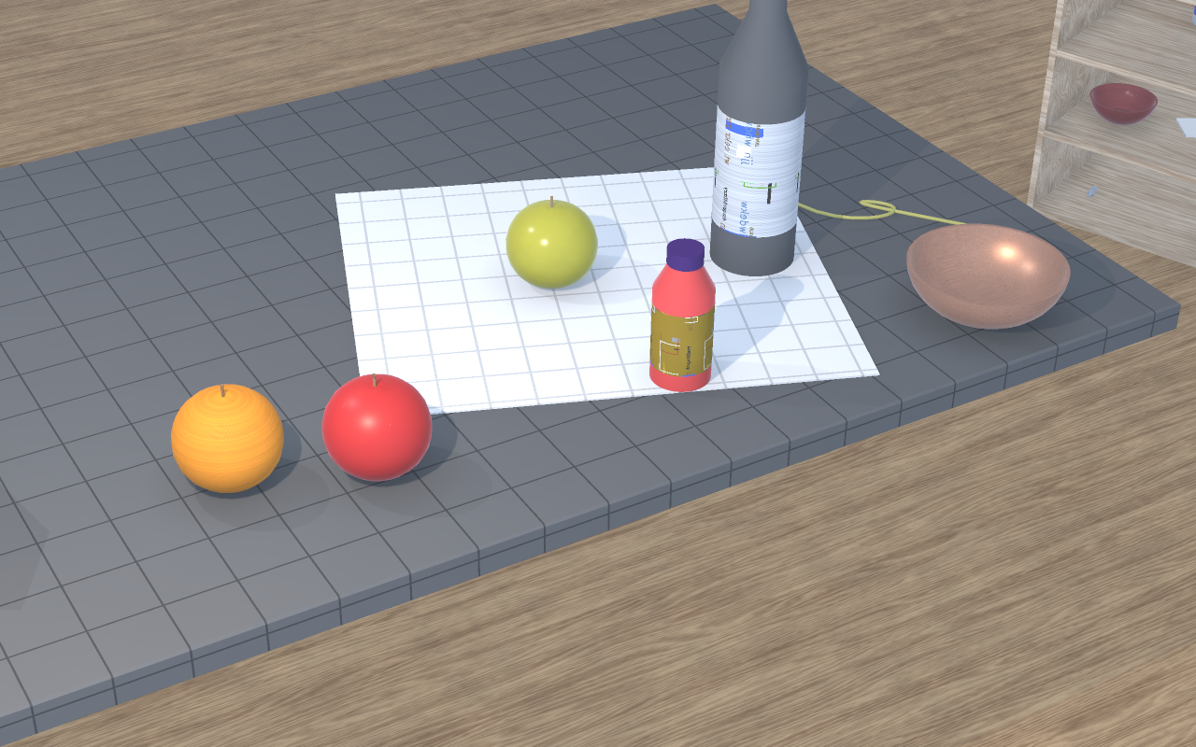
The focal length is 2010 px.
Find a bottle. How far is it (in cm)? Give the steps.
Pixel: (682, 319)
Edge pixels: (679, 391), (686, 238)
Apparent span = √((686 - 679)² + (391 - 238)²) = 153 px
Actual span ≈ 12.8 cm
Distance = focal length · actual span / apparent span = 2010 · 12.8 / 153 = 168.2 cm
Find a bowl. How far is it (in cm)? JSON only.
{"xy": [987, 274], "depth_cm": 178.3}
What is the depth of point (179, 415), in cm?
149.2
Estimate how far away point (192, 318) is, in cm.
172.1
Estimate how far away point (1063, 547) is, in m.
2.62
